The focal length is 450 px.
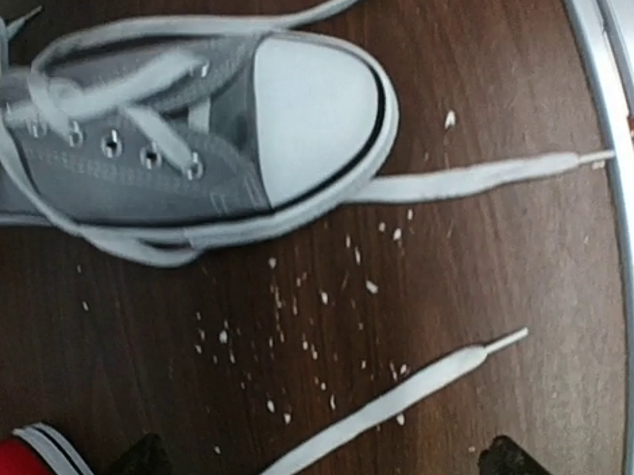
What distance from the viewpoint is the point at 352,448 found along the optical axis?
195 mm

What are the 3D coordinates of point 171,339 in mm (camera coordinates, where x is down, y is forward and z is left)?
(52, 220, 74)

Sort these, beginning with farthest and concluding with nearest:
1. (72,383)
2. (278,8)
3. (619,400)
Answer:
(72,383)
(278,8)
(619,400)

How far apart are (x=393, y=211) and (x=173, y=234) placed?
9.4 centimetres

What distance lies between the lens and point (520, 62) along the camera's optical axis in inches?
7.02

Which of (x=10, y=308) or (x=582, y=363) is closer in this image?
(x=582, y=363)

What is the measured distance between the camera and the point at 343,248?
0.649 feet

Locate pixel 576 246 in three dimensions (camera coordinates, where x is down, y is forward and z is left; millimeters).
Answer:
(4, 171, -110)

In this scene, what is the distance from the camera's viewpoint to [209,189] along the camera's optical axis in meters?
0.17

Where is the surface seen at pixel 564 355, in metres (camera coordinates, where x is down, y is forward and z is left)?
(0.051, 0.171, -0.106)

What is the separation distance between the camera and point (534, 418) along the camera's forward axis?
0.17 metres

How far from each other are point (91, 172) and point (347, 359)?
5.34 inches

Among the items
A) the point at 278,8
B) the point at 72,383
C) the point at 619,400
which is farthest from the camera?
the point at 72,383

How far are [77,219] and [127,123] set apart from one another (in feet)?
0.17

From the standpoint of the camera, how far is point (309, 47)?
163 millimetres

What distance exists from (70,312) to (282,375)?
13.6 centimetres

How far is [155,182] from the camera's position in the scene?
170 mm

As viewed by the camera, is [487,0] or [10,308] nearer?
[487,0]

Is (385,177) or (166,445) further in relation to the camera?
(166,445)

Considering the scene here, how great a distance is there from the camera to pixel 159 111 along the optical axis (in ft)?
0.53

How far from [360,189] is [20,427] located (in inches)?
11.06

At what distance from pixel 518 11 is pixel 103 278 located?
25.3cm

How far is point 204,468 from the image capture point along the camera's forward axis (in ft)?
0.70
